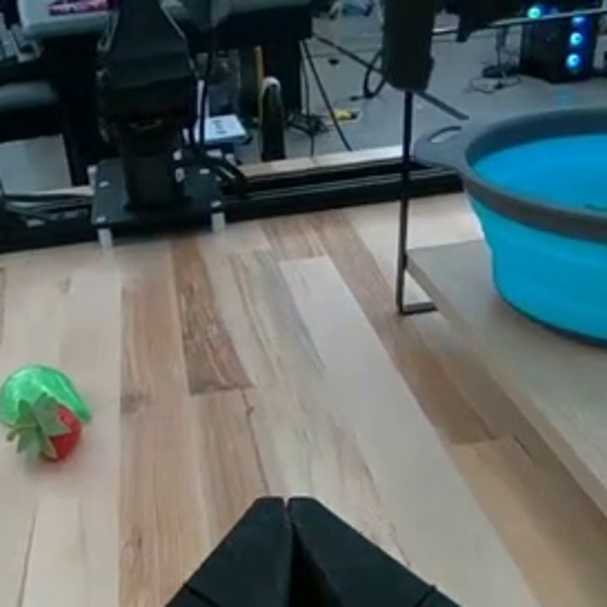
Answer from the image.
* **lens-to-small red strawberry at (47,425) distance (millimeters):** 398
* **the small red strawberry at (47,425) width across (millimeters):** 37
